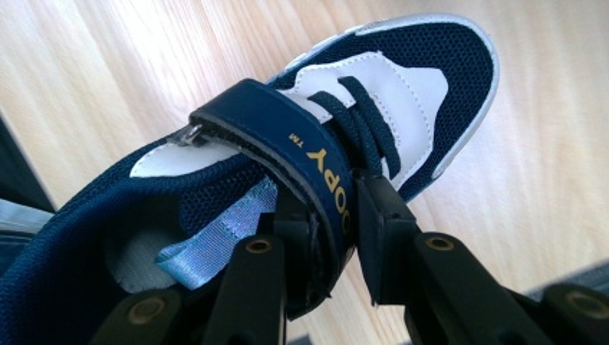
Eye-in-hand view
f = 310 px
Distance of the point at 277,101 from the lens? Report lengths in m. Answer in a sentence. I'd say 0.092 m.
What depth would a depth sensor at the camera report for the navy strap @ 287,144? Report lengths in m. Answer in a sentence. It's 0.085 m away.
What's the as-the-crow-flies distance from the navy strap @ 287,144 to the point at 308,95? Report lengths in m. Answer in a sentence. It's about 0.048 m.
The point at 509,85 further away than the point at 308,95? yes
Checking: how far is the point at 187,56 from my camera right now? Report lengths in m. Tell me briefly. About 0.212 m from the camera.
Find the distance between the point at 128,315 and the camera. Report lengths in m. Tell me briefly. 0.054 m.
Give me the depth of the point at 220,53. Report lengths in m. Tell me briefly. Depth: 0.212 m.
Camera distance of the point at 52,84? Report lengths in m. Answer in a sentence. Its depth is about 0.213 m.
